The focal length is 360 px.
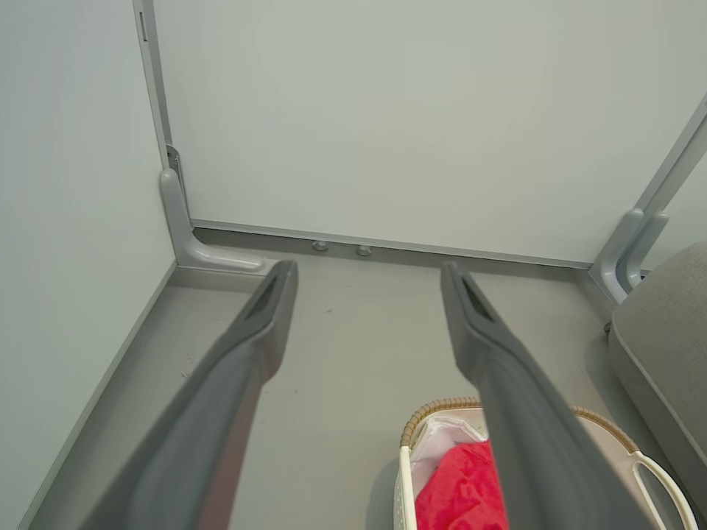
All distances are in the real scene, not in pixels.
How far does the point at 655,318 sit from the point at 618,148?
0.312 meters

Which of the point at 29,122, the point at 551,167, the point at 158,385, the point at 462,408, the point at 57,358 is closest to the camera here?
the point at 29,122

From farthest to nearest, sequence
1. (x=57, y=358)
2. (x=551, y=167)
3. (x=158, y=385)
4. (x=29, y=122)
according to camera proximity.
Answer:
(x=551, y=167) → (x=158, y=385) → (x=57, y=358) → (x=29, y=122)

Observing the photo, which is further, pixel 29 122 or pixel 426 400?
pixel 426 400

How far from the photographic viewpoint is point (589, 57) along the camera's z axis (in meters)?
0.531

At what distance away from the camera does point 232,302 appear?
63.8 centimetres

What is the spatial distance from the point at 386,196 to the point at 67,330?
0.510m

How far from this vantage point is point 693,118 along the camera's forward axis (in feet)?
1.950

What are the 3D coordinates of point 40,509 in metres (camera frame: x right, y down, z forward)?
(-0.338, 0.266, 0.379)

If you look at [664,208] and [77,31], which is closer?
[77,31]

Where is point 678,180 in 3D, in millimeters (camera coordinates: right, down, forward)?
(631, -163, 666)

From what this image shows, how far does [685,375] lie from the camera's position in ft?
1.510

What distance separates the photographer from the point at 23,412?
0.999 ft

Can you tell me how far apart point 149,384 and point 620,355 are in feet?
2.375

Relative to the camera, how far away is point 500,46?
0.520 metres

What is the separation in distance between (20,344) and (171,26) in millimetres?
443

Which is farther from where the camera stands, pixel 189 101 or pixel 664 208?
pixel 664 208

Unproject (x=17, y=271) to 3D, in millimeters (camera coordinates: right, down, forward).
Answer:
(-270, 6, 284)

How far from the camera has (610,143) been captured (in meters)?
0.620

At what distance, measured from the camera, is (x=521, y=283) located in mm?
812

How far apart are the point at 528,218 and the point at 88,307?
2.391 ft

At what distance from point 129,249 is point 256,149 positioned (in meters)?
0.262

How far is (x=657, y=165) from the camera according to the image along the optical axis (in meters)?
0.648
